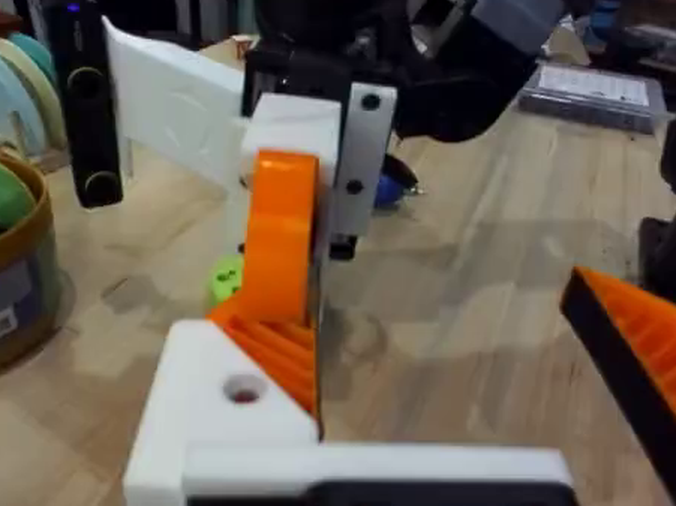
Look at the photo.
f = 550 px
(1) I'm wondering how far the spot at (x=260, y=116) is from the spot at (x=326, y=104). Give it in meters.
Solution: Around 0.030 meters
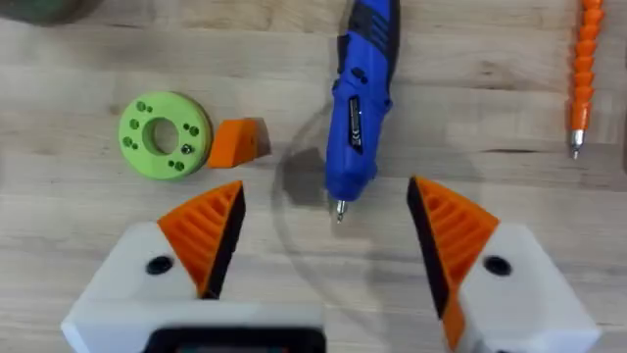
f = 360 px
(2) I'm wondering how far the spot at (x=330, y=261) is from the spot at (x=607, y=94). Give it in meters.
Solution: Around 0.314 meters
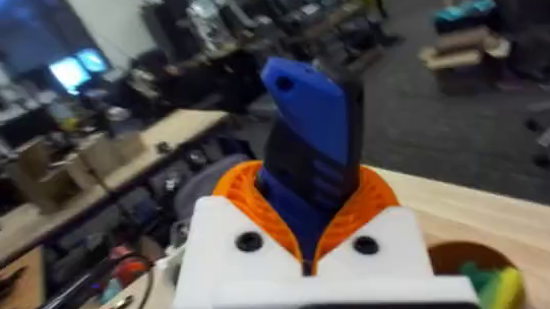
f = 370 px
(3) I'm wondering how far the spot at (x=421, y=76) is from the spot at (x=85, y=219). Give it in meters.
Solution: Around 3.178 meters
